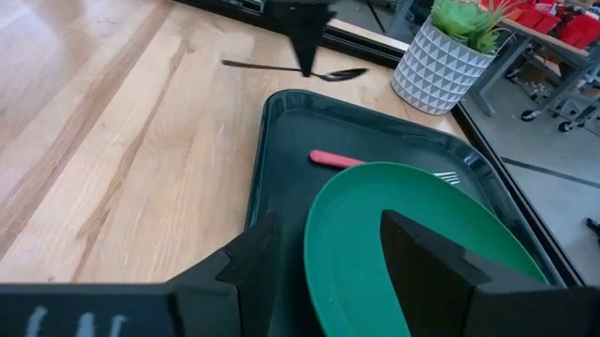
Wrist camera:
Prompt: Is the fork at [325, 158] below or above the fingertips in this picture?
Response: Above.

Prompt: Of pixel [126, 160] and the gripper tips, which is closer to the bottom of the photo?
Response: The gripper tips.

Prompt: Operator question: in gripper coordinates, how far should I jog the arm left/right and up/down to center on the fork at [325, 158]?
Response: Right by 0.017 m, down by 0.057 m.

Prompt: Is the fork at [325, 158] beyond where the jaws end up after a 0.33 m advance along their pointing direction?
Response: No.

